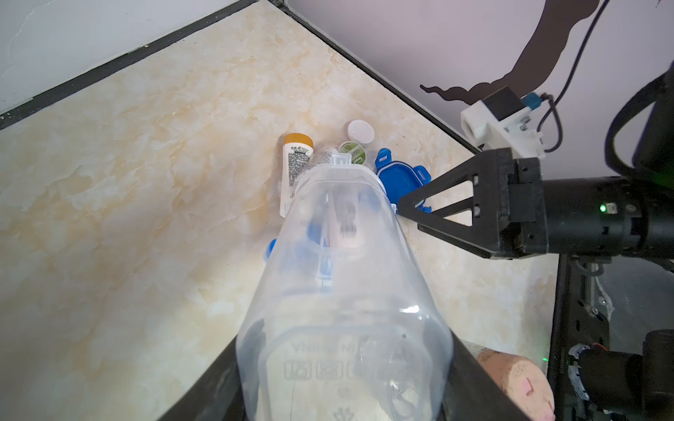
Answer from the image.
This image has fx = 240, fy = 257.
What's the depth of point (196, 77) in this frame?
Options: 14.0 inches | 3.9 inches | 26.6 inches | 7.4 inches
14.0 inches
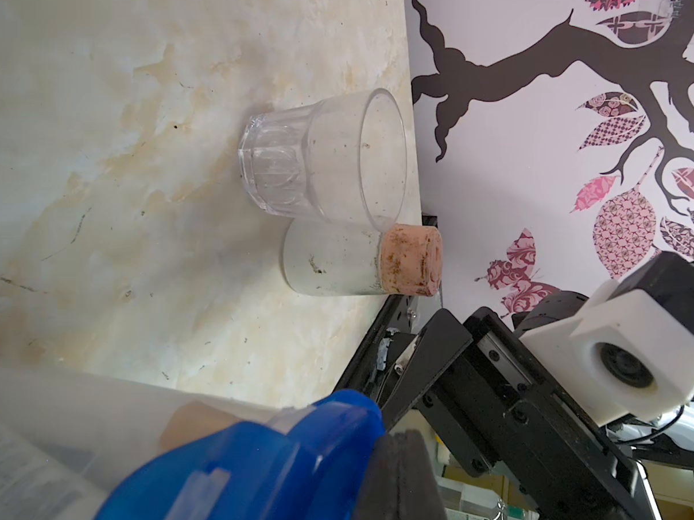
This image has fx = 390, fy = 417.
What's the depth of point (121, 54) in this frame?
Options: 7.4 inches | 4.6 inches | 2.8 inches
7.4 inches
